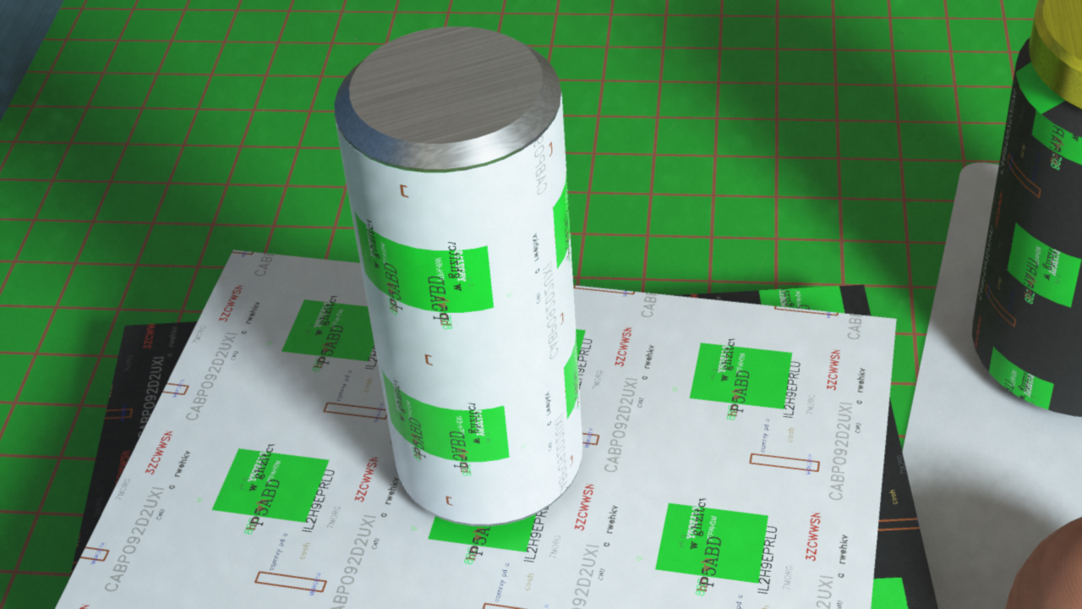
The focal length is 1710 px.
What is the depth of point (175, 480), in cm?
49.1
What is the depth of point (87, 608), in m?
0.46
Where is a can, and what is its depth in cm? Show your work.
Position in the image: (467, 267)
Opposite edges: (366, 294), (571, 258)
Size in the image = √((571 - 366)² + (294 - 258)²) = 208 px
True size ≈ 5.1 cm
Depth = focal length × true size / size in the image = 1710 × 5.1 / 208 = 41.9 cm
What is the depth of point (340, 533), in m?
0.47
